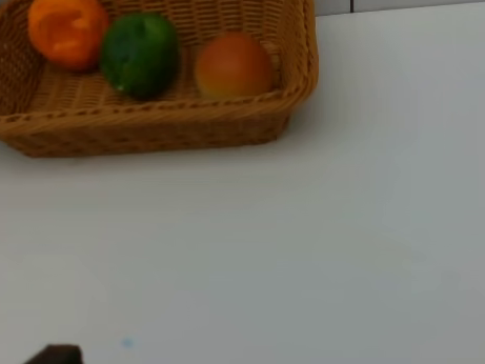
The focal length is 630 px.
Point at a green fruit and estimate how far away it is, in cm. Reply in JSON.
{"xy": [140, 54], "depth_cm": 53.7}
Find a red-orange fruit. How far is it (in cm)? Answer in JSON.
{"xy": [233, 65], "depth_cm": 52.2}
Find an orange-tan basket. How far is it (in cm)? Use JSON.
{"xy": [152, 132], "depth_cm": 50.4}
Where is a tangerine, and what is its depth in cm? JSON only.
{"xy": [67, 25], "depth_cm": 56.3}
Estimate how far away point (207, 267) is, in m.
0.46
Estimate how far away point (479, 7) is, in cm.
62.6
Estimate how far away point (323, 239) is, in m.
0.46
